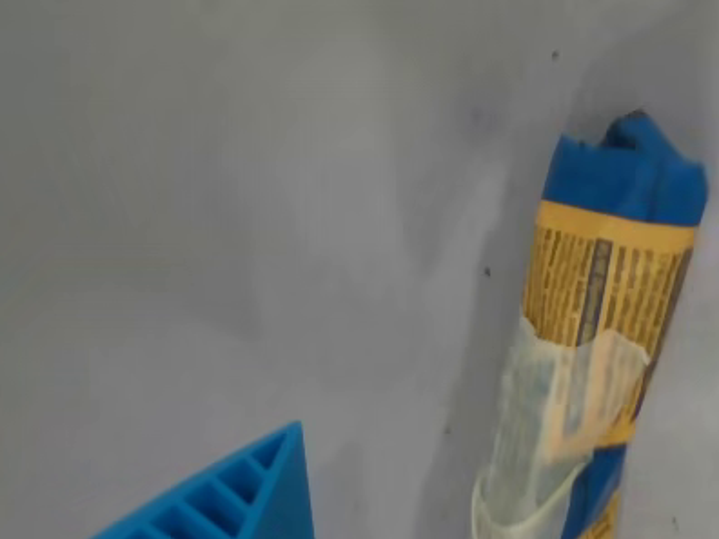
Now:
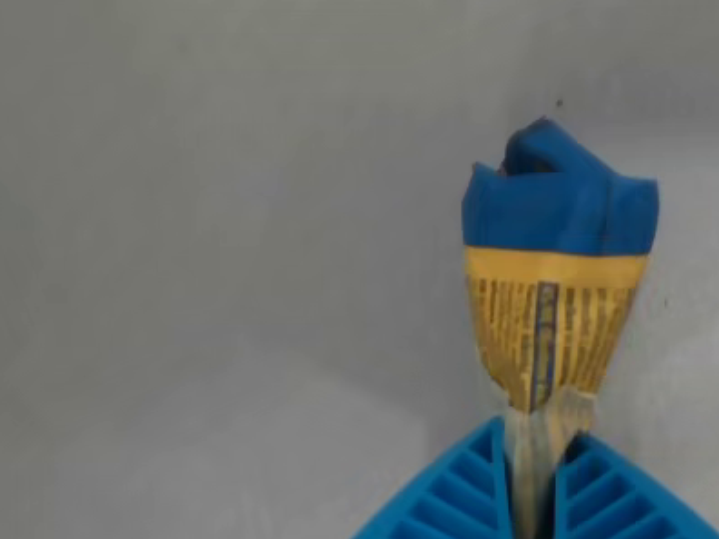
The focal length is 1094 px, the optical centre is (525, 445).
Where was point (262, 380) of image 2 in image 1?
[288, 308]
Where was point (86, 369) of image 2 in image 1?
[125, 298]
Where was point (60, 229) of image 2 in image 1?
[103, 166]
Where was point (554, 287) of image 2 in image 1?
moved
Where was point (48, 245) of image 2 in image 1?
[91, 181]
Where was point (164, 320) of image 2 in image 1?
[197, 252]
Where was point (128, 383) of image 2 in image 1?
[164, 311]
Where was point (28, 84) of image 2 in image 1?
[74, 30]
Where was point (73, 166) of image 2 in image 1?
[115, 106]
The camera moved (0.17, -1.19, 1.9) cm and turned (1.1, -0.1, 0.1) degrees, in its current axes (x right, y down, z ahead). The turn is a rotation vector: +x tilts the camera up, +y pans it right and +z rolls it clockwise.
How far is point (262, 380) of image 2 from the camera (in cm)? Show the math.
Same point in image 1: (288, 308)
Lens distortion: small
With the camera's turn undone = (288, 308) rotated by (-1.1, 0.1, -0.1) degrees = (290, 330)
Shift in y = 330 - 380 = -50 px
Pixels from centre = 330 - 445 = -115 px
Depth = (focal length * move down - pixels from centre * move ahead) / shift = (1094 * (-1.19) - (-115) * 1.9) / (-50) = (-1301.86 - (-218.5)) / (-50) = -1083.36 / (-50) = 21.7 cm
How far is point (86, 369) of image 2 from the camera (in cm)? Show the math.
Same point in image 1: (125, 298)
Lens distortion: small
With the camera's turn undone = (125, 298) rotated by (-1.1, 0.1, -0.1) degrees = (128, 320)
Shift in y = 320 - 369 = -49 px
Pixels from centre = 320 - 445 = -125 px
Depth = (focal length * move down - pixels from centre * move ahead) / shift = (1094 * (-1.19) - (-125) * 1.9) / (-49) = (-1301.86 - (-237.5)) / (-49) = -1064.36 / (-49) = 21.7 cm
